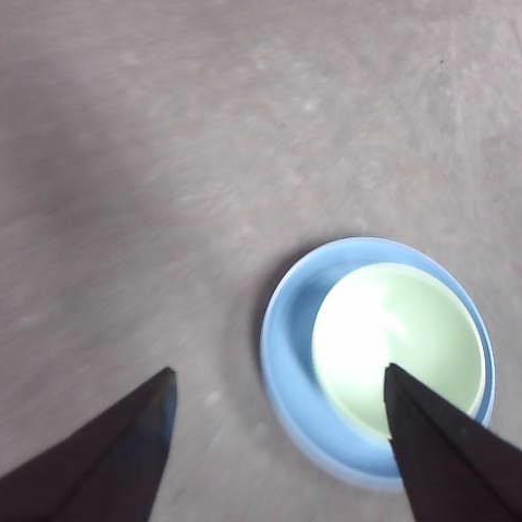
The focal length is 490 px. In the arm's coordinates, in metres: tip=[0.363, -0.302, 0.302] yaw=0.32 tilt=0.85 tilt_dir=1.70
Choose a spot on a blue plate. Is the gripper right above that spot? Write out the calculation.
Blue plate: pixel (285, 338)
Where the gripper would land: (207, 471)
Gap right in the image ≈ 0.056 m
Gap up in the image ≈ 0.098 m
Image right, in the arm's axes = (cos(yaw), sin(yaw)) = (cos(0.32), sin(0.32)) = (0.949, 0.315)
Image up, in the arm's axes = (-sin(yaw), cos(yaw)) = (-0.315, 0.949)
Move = gap right × image right + gap up × image up = 0.056 × (0.949, 0.315) + 0.098 × (-0.315, 0.949) = (0.022, 0.111) m
Target = tip + move = (0.363, -0.302) + (0.022, 0.111) = (0.385, -0.191) m
Length of the move = √(0.022² + 0.111²) = 0.113 m
Lined up (within 0.02 m)? 0.113 ≥ 0.02, so no
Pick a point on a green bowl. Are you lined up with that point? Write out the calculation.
Green bowl: pixel (399, 348)
Where the gripper would land: (207, 471)
Gap right in the image ≈ 0.160 m
Gap up in the image ≈ 0.100 m
Image right, in the arm's axes = (cos(yaw), sin(yaw)) = (cos(0.32), sin(0.32)) = (0.949, 0.315)
Image up, in the arm's axes = (-sin(yaw), cos(yaw)) = (-0.315, 0.949)
Move = gap right × image right + gap up × image up = 0.160 × (0.949, 0.315) + 0.100 × (-0.315, 0.949) = (0.120, 0.145) m
Target = tip + move = (0.363, -0.302) + (0.120, 0.145) = (0.483, -0.157) m
Length of the move = √(0.120² + 0.145²) = 0.188 m
Lined up (within 0.02 m)? 0.188 ≥ 0.02, so no
